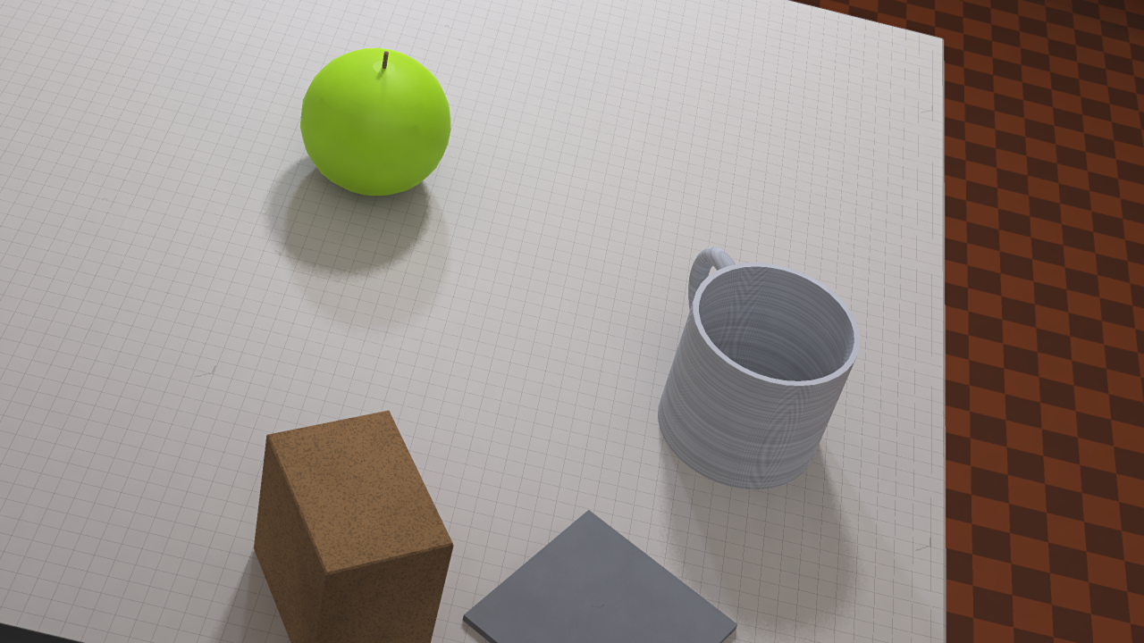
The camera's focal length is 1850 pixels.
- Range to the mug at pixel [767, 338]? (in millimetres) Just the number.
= 980
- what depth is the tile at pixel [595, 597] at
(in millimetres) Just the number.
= 870
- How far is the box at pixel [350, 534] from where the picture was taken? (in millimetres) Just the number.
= 770
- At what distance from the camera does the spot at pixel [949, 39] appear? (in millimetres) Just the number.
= 2406
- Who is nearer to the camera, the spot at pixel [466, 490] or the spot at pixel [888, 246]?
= spot at pixel [466, 490]
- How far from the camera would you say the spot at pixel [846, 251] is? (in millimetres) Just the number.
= 1091
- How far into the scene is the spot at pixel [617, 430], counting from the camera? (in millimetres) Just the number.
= 953
